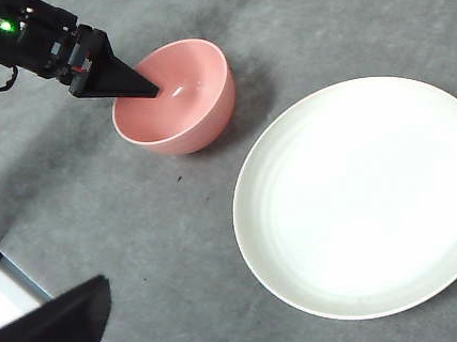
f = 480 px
After turning this image 90 degrees to the left, is the white plate at (x=367, y=197) in the bottom or top half? Answer: top
Which half of a non-mirrored copy of this photo contains the white plate at (x=367, y=197), left or right? Answer: right
